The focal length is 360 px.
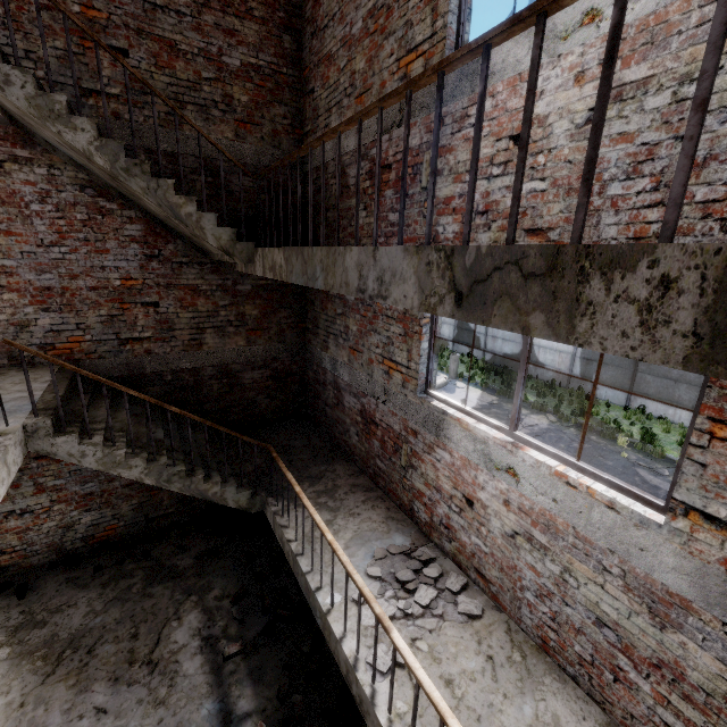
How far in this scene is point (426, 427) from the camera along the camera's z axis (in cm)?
446

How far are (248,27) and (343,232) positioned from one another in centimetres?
357

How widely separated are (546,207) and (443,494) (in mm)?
3192

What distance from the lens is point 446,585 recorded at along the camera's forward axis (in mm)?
3951

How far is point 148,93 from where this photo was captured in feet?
17.5

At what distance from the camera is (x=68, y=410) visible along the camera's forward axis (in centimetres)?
446

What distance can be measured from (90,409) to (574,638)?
596 centimetres

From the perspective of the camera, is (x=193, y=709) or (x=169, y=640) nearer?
(x=193, y=709)

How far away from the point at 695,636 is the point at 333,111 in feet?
22.8

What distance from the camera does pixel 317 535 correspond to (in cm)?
465

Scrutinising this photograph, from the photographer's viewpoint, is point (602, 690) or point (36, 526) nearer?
point (602, 690)

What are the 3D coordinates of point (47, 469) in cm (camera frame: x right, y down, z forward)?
(-513, 172, 589)

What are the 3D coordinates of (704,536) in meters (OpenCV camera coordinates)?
(2.10, 1.06, 2.23)

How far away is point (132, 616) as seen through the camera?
5.40 m

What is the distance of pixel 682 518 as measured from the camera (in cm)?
232

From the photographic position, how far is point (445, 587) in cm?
395

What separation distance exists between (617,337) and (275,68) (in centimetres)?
729

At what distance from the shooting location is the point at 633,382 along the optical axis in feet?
55.2

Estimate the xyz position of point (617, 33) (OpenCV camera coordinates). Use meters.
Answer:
(0.74, -0.97, 1.07)

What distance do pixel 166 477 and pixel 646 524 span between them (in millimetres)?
4858

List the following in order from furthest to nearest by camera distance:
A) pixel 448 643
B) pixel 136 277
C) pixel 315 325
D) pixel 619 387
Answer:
1. pixel 619 387
2. pixel 315 325
3. pixel 136 277
4. pixel 448 643

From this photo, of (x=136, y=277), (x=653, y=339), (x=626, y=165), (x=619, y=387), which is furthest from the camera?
(x=619, y=387)

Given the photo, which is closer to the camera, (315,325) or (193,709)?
(193,709)
